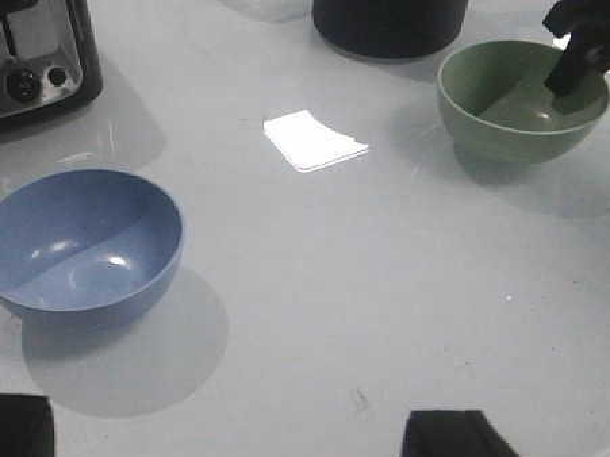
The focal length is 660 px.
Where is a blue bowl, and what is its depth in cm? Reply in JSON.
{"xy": [77, 250], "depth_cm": 48.4}
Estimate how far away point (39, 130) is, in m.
0.604
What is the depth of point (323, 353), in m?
0.435
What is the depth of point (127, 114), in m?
0.623
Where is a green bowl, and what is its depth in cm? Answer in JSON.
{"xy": [483, 70], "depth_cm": 59.6}
